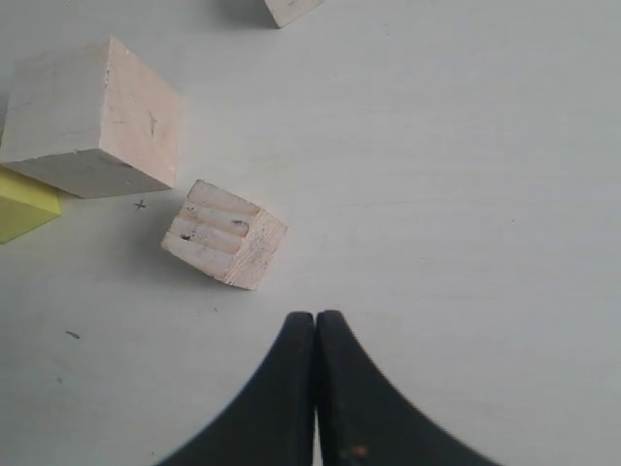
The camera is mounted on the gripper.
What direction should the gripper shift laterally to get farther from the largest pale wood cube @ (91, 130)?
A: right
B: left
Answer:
A
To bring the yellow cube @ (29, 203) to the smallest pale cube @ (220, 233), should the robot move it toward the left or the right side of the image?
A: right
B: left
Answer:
A
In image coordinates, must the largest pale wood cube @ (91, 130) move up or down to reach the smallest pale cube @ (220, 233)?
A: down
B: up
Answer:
A
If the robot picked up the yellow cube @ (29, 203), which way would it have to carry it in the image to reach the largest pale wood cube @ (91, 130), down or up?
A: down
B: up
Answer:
B
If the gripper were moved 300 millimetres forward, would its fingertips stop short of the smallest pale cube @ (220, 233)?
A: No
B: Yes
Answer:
A
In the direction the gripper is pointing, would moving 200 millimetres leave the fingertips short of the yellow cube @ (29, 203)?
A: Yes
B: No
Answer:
A
